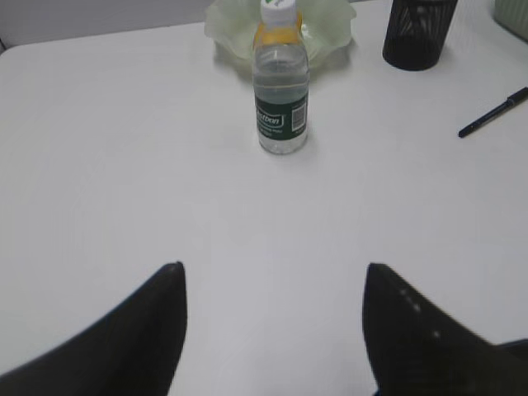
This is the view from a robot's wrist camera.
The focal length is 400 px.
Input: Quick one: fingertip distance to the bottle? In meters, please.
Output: 0.305 m.
